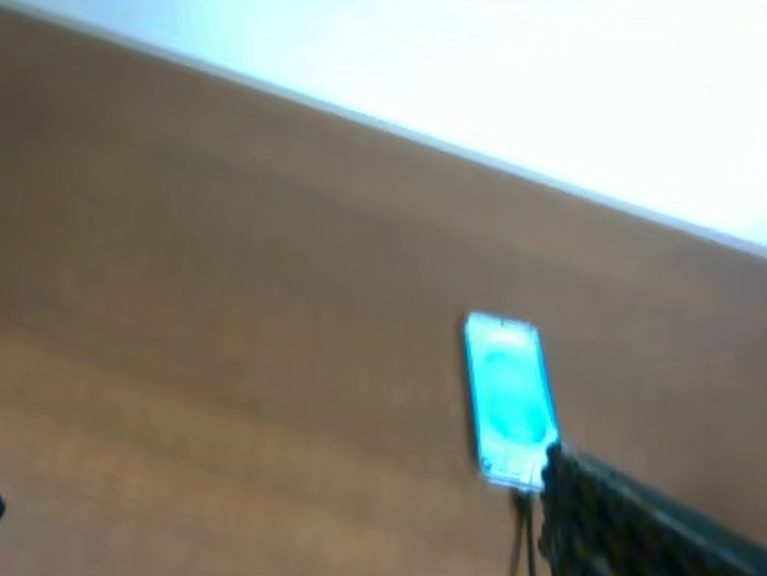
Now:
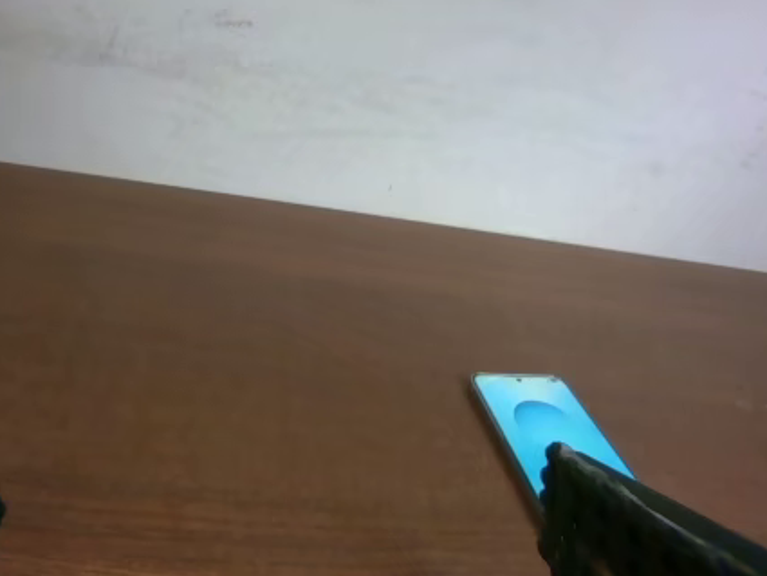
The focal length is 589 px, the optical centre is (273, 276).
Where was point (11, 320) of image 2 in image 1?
[131, 213]
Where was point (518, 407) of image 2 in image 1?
[489, 358]
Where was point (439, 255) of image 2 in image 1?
[481, 199]
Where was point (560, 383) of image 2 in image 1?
[534, 334]
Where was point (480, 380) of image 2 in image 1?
[471, 325]
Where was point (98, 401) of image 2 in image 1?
[189, 292]
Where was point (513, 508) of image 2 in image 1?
[457, 423]
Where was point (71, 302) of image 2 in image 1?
[174, 203]
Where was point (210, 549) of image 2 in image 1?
[250, 410]
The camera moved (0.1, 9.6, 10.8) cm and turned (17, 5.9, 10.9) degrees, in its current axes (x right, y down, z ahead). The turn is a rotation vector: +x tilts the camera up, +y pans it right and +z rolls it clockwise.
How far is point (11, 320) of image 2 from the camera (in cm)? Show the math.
Match in image 1: (131, 213)
Lens distortion: small
With the camera's turn undone = (131, 213) rotated by (-17, -5.9, -10.9) degrees = (69, 425)
Disparity in y = 425 - 320 = 105 px
Pixels from centre = 425 - 276 = 149 px
Depth = (focal length × move down - pixels from centre × move ahead) / disparity = (589 × 9.6 - 149 × 10.8) / 105 = (5654.4 - 1609.2) / 105 = 4045.2 / 105 = 38.5 cm
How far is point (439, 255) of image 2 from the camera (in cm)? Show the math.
Match in image 1: (481, 199)
Lens distortion: small
With the camera's turn undone = (481, 199) rotated by (-17, -5.9, -10.9) degrees = (413, 343)
Disparity in y = 343 - 255 = 88 px
Pixels from centre = 343 - 276 = 67 px
Depth = (focal length × move down - pixels from centre × move ahead) / disparity = (589 × 9.6 - 67 × 10.8) / 88 = (5654.4 - 723.6) / 88 = 4930.8 / 88 = 56.0 cm
